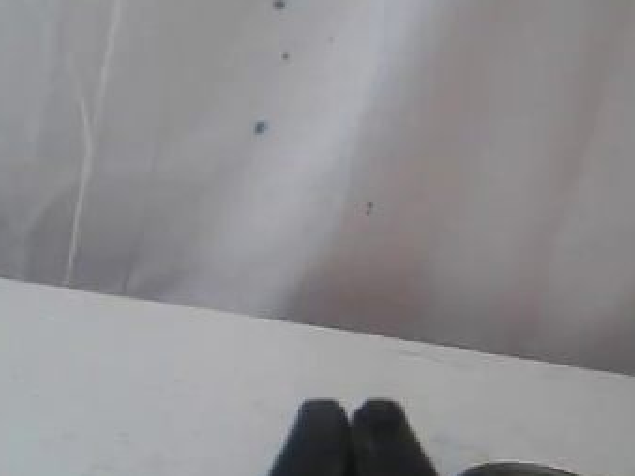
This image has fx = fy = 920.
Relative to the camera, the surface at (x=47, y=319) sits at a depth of 66.5 centimetres.
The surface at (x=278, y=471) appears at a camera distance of 9.7 centimetres.
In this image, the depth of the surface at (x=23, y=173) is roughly 76.7 centimetres.
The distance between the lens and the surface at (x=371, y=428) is 10.6 centimetres.
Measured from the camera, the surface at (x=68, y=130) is 76.2 centimetres away.
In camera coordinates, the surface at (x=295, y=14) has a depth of 76.3 centimetres.
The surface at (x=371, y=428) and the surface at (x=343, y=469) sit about 1.1 centimetres from each other.
